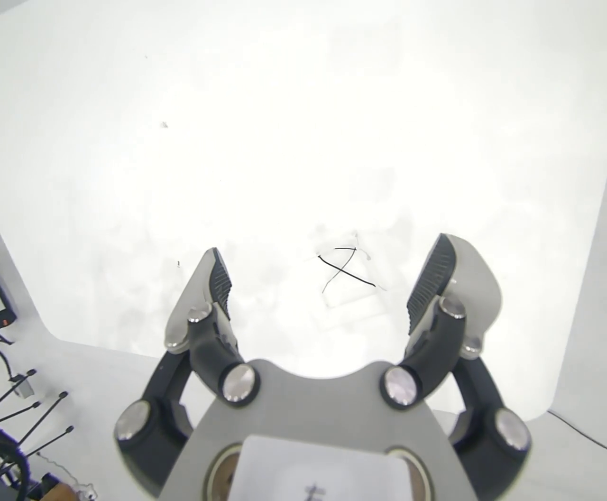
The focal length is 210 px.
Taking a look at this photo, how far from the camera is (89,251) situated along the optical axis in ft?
1.292

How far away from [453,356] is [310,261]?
226mm

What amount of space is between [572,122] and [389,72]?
165mm

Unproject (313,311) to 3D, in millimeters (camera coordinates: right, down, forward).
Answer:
(-12, 111, 304)

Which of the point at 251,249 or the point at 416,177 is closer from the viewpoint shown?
the point at 416,177

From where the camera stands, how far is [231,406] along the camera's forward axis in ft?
0.178

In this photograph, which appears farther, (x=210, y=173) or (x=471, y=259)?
(x=210, y=173)

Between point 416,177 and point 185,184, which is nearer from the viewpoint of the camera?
point 416,177

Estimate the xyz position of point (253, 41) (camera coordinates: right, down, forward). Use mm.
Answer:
(-75, -210, 231)

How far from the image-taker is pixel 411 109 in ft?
0.690

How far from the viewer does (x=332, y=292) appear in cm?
28.8

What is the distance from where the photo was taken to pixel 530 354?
0.242 m

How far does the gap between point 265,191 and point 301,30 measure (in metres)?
0.172

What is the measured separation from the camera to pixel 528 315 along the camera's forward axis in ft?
0.761

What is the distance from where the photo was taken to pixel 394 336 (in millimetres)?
281

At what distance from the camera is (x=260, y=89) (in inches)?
9.53

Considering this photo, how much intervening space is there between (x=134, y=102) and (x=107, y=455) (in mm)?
3799
